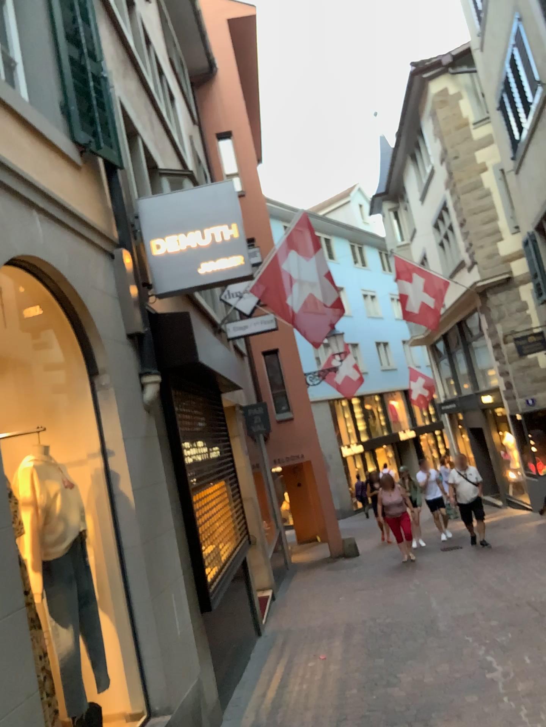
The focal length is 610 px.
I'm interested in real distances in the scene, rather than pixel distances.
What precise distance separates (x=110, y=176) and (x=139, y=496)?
2327 mm

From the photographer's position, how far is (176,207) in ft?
16.2

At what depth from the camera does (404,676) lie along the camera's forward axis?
4574 millimetres

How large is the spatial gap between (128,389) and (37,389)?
57cm

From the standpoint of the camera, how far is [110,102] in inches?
184

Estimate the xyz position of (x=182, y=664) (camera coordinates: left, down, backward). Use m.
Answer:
(0.56, 1.93, -3.80)

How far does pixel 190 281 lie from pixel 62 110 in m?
1.52

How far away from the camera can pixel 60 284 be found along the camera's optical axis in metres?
3.46

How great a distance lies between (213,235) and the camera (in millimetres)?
4863

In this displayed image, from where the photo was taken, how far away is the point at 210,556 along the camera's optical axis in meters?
4.86

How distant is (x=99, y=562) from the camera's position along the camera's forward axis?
11.5 feet

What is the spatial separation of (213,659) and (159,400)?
7.02 ft

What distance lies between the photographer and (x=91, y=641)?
3.31 metres

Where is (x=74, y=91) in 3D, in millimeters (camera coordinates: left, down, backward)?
(1364, -1830, -4203)

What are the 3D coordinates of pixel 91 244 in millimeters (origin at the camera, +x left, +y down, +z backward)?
(1156, -714, -3898)

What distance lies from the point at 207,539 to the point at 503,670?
2.35 meters

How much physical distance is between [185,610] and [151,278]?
2.44 meters

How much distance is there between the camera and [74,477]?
3.73m
